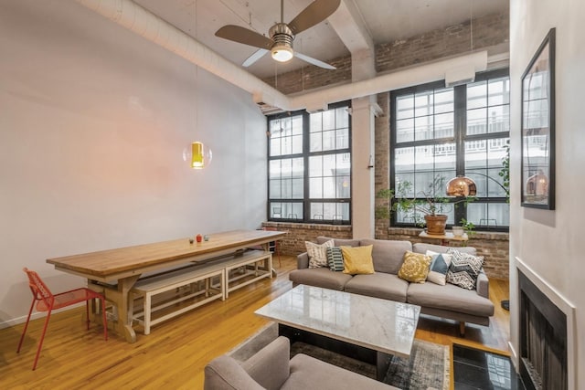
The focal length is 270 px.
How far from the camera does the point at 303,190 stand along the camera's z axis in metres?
6.58

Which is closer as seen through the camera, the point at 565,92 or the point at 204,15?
the point at 565,92

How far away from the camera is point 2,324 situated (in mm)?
2918

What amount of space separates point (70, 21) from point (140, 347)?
13.2ft

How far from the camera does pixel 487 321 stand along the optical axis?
2.63 metres

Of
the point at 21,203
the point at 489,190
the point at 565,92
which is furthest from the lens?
the point at 489,190

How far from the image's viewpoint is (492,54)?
4.36 meters

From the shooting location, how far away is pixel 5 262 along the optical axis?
295cm

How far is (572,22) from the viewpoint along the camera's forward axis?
1282mm

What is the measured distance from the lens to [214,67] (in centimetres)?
391

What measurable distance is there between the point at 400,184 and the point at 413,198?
1.24 feet

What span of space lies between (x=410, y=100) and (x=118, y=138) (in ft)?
17.0

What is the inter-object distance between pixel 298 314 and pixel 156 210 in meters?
3.15

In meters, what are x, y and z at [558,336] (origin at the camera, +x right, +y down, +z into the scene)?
(1.46, 0.78, 1.48)

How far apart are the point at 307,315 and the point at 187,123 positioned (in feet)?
13.2

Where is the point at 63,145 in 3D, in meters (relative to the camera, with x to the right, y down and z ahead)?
(-2.86, -0.62, 3.36)

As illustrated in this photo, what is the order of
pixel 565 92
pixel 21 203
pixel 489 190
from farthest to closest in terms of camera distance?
pixel 489 190 > pixel 21 203 > pixel 565 92

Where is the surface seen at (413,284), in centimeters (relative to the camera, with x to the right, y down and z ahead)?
(143, 105, 316)

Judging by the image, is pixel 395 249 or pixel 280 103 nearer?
pixel 395 249

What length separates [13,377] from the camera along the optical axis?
2.14 meters

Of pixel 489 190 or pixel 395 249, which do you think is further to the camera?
pixel 489 190

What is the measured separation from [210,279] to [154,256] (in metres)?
1.11

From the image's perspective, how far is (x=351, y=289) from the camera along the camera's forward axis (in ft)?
10.5
